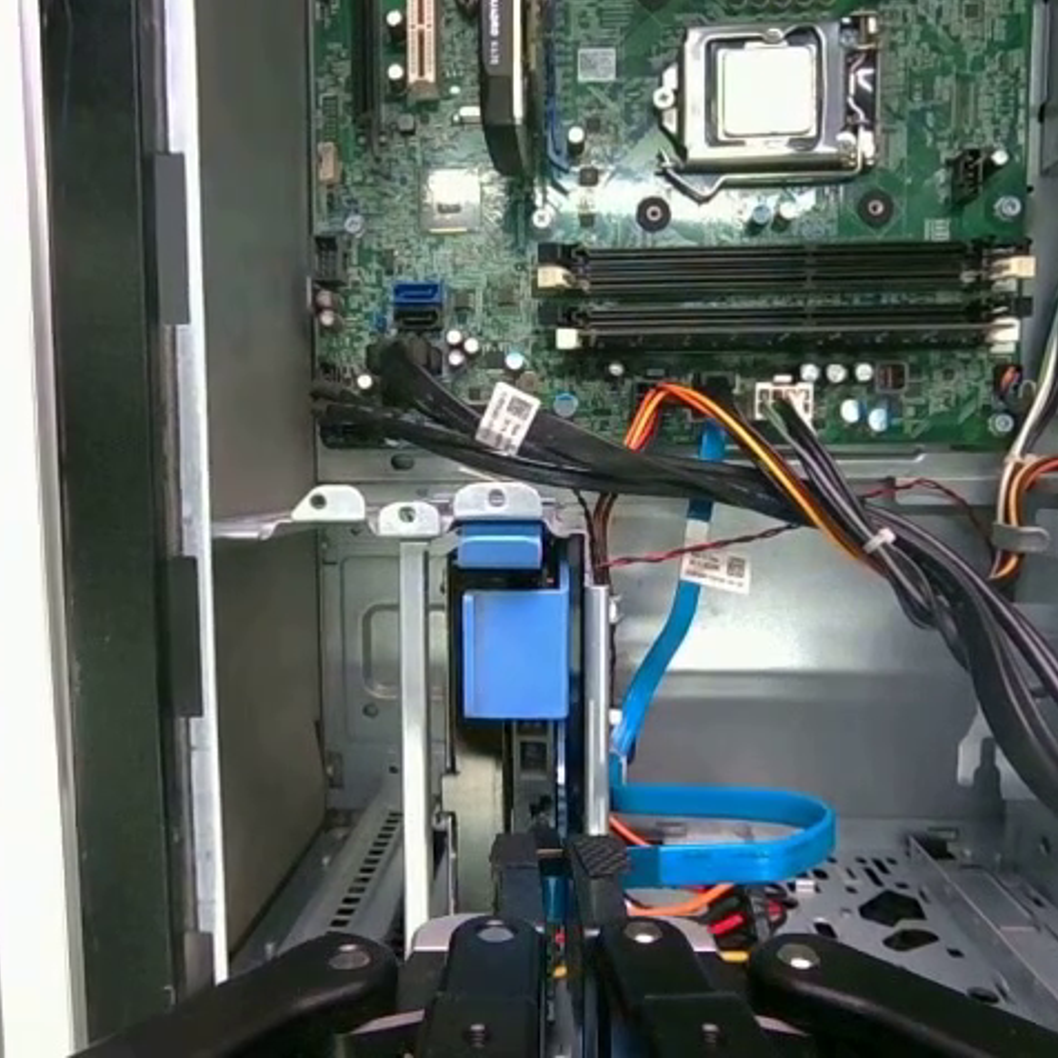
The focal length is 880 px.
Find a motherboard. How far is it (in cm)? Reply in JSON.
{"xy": [752, 196], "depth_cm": 30.2}
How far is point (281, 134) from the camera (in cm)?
28.1
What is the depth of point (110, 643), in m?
0.167
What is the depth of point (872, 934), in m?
0.269
